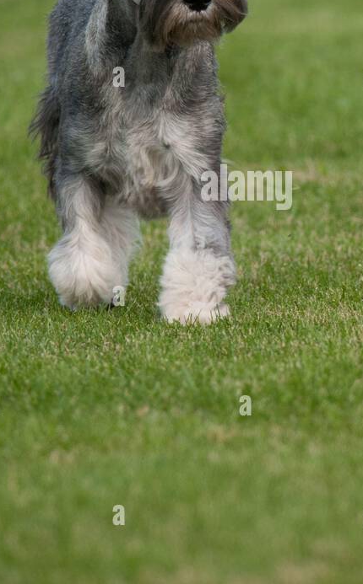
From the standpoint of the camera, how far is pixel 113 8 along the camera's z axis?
564 centimetres

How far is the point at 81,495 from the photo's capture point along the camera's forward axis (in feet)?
14.2

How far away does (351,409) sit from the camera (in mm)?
4825

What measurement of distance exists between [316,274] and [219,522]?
7.41 feet

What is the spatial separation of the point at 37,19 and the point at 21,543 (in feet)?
25.0

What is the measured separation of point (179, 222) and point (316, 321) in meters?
0.53

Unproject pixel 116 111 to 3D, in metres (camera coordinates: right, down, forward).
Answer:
(-0.20, -0.55, 5.65)

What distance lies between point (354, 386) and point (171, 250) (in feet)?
3.19

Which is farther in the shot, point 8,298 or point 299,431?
point 8,298

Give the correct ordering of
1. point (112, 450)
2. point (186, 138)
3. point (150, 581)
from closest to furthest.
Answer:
point (150, 581) < point (112, 450) < point (186, 138)

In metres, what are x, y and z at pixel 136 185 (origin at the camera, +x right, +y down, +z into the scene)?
(-0.14, -0.33, 5.72)

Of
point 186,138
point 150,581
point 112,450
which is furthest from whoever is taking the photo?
point 186,138

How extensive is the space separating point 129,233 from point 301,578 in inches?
94.5

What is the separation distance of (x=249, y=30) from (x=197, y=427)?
626 centimetres

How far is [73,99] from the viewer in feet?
19.0

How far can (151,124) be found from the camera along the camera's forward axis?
561 centimetres

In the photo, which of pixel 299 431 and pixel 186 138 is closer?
pixel 299 431

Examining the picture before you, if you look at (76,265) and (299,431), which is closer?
(299,431)

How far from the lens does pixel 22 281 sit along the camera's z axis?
6.44m

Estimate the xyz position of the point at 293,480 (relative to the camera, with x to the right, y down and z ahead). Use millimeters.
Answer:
(261, 441, 4363)

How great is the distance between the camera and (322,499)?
14.0 ft

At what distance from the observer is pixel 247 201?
7.52 metres

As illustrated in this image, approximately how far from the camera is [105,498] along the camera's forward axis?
14.1 ft
